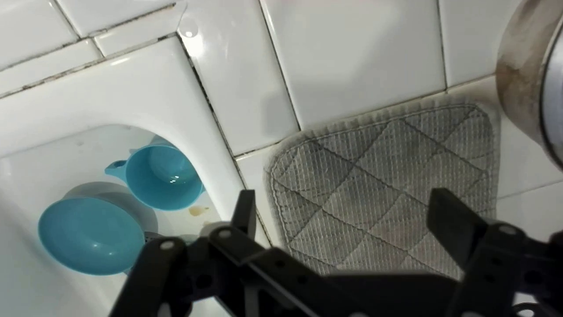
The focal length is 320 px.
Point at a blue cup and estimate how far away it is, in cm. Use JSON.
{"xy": [165, 176], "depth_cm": 44.9}
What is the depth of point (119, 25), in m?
0.207
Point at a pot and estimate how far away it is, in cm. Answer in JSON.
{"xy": [520, 79], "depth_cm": 19.8}
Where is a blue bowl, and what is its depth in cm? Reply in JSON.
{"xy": [90, 235], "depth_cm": 48.7}
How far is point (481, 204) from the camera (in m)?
0.266
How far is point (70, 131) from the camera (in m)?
0.240
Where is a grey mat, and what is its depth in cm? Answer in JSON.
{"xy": [378, 176], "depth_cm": 25.1}
